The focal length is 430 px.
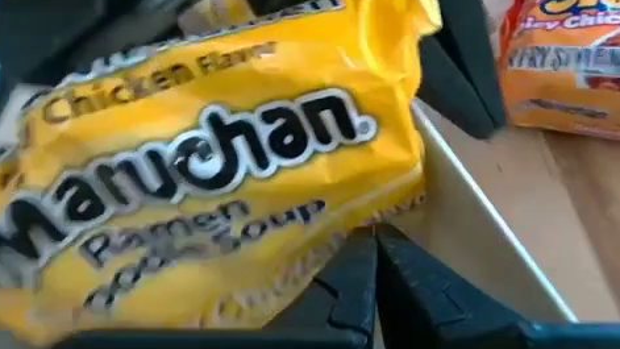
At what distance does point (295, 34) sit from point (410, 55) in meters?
0.024

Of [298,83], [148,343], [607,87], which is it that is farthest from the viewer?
[607,87]

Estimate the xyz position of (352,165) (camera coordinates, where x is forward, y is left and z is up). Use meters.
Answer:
(0.090, -0.009, 0.002)

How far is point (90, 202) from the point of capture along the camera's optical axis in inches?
3.53

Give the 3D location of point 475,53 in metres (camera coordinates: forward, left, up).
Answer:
(0.113, -0.045, 0.033)

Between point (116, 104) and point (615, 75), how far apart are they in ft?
0.563

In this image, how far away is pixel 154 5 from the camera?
112 millimetres

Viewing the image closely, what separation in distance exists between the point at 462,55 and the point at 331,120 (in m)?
0.049

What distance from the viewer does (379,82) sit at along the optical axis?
86mm

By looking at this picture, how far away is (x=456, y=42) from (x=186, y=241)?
0.085m

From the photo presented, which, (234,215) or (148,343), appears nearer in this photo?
(148,343)

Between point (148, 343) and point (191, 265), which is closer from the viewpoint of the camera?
point (148, 343)

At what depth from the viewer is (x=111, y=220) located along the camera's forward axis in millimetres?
91

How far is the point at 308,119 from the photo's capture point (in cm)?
8.8

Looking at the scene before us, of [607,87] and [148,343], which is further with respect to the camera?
[607,87]

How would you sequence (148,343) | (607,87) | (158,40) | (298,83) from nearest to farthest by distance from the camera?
(148,343) < (298,83) < (158,40) < (607,87)

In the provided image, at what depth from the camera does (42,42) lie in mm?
100

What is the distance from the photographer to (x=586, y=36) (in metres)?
0.169

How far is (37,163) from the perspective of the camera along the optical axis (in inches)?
3.46

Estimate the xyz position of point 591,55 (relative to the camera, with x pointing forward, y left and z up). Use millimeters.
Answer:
(162, -113, 47)

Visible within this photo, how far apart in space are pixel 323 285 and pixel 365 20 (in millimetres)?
54

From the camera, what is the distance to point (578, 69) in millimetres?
162
